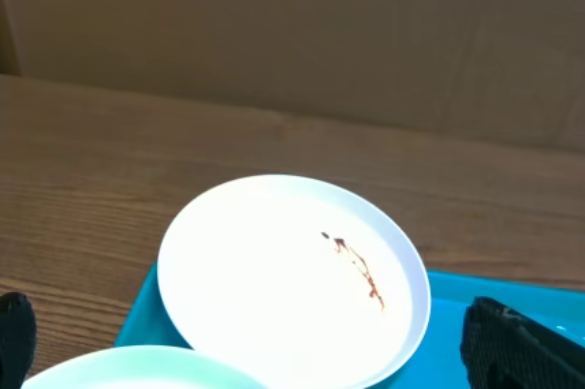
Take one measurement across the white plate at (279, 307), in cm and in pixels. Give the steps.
True size ≈ 17.9 cm
Opposite edges: (174, 220), (417, 345)
Apparent size = √((417 − 174)² + (345 − 220)²) = 273 px
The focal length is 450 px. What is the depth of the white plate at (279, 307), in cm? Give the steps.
Depth = focal length × true size ÷ apparent size = 450 × 17.9 ÷ 273 = 29.5 cm
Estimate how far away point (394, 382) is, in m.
0.268
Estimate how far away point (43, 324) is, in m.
0.288
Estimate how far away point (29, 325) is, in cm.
9.4
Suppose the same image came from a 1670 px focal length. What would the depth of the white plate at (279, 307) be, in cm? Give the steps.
Depth = focal length × true size ÷ apparent size = 1670 × 17.9 ÷ 273 = 109.5 cm
